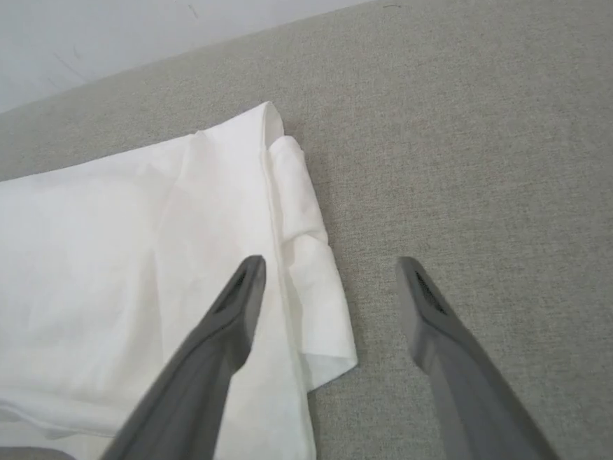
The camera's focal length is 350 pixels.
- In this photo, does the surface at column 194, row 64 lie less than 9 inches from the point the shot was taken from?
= no
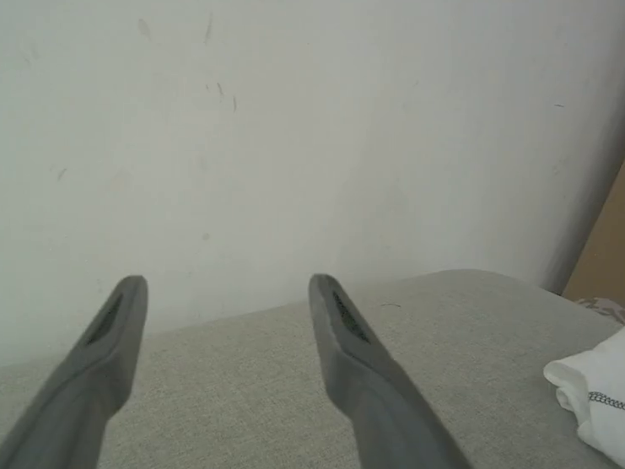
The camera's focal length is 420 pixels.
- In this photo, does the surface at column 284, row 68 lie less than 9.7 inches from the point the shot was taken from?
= no
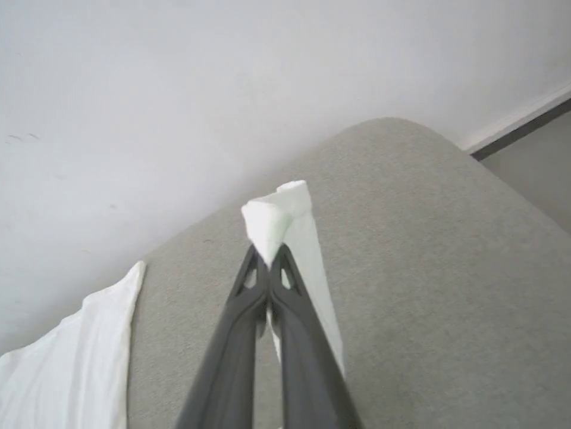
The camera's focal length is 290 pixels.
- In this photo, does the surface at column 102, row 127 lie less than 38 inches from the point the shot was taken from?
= yes
